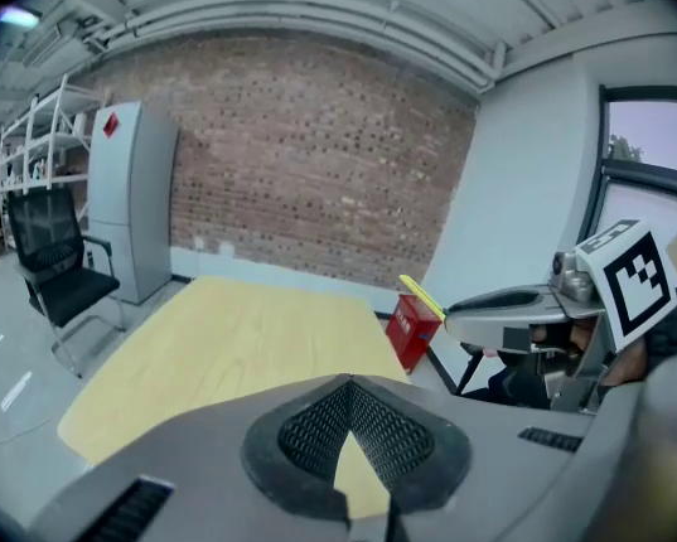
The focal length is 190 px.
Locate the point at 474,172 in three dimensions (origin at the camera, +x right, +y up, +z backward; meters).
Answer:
(1.185, 0.895, -1.359)

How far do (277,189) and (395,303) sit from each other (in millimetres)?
1572

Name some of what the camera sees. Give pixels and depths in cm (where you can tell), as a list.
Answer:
- brick wall (306, 151): 138.2 cm
- black chair (61, 279)
- grey cabinet (131, 202)

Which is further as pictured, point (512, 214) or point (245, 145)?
point (245, 145)

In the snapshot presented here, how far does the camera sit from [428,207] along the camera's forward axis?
162.5cm

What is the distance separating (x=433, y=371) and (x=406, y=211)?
148.1 cm

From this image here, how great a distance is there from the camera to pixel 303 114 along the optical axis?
1.265m

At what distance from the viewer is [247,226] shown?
1545 mm

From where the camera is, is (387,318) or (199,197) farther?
(387,318)

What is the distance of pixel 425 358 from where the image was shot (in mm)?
1618

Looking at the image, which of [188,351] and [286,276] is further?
[286,276]

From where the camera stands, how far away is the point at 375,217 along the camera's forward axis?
162.7 cm

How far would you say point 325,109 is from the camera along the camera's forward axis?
1263mm

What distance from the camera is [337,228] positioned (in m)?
1.637

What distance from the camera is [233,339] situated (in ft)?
1.126

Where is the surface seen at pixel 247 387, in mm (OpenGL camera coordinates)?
(-146, -183, -255)

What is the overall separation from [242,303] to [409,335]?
3.434 feet

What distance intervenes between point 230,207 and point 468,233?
200.1 cm
